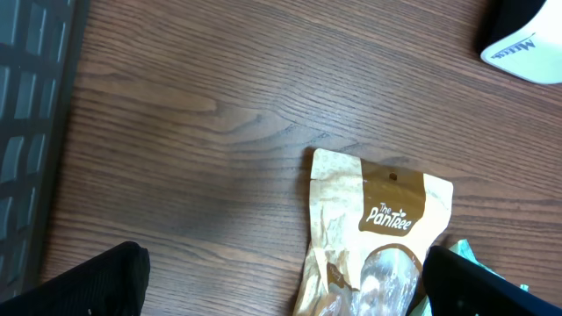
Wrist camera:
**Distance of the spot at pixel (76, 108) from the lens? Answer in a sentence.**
I'd say 0.228m.

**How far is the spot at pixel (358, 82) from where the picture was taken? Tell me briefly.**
Roughly 0.259m.

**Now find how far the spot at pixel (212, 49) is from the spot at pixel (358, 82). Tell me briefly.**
Close to 0.131m.

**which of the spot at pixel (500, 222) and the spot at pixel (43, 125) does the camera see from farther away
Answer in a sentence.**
It would be the spot at pixel (500, 222).

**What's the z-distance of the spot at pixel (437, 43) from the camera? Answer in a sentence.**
Its depth is about 0.265m.

